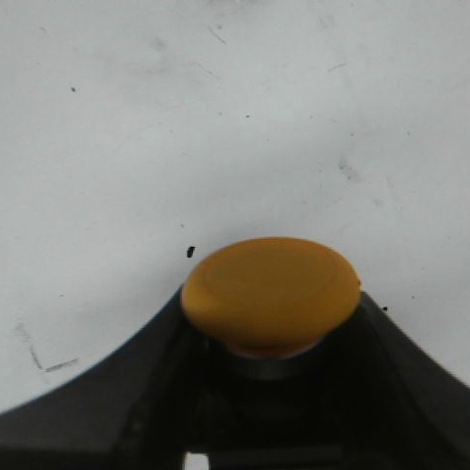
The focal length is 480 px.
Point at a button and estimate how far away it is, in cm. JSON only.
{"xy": [268, 296], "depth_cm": 9.6}
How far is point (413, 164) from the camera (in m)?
0.254
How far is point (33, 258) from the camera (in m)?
0.240
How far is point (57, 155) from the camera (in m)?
0.240
